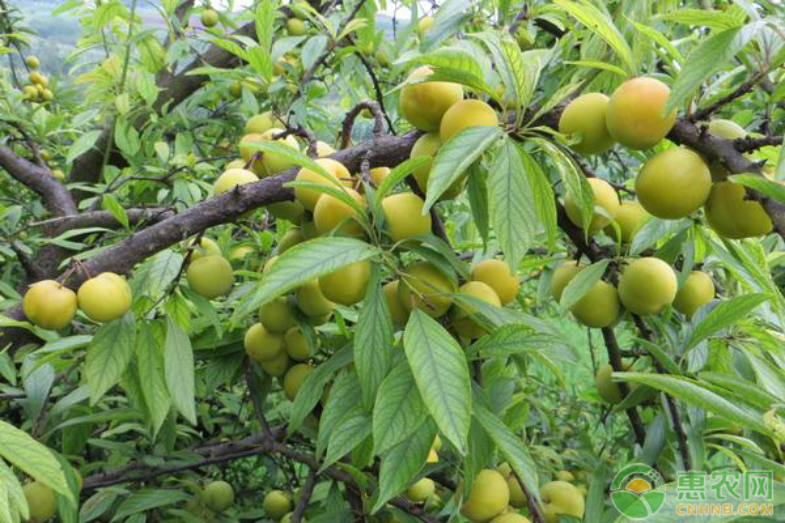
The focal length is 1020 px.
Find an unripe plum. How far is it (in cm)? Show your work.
Position in the image: (673, 183)
Edge pixels: (640, 202), (707, 166)
Apparent size = sqrt((707 - 640)^2 + (202 - 166)^2) = 76 px
Real size: about 4.6 cm
Distance = focal length * real size / apparent size = 1020 * 4.6 / 76 = 61.7 cm
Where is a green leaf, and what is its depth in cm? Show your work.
Position in the image: (699, 398)
Edge pixels: (614, 373), (771, 433)
Apparent size = sqrt((771 - 614)^2 + (433 - 373)^2) = 168 px
Real size: about 9.2 cm
Distance = focal length * real size / apparent size = 1020 * 9.2 / 168 = 55.9 cm
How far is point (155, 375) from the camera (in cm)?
80.3
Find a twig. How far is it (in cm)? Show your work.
Position in the image: (728, 98)
Edge pixels: (692, 120), (764, 73)
Apparent size = sqrt((764 - 692)^2 + (120 - 73)^2) = 86 px
Real size: about 5.3 cm
Distance = focal length * real size / apparent size = 1020 * 5.3 / 86 = 62.9 cm
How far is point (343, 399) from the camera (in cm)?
68.4
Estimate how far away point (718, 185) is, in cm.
64.7
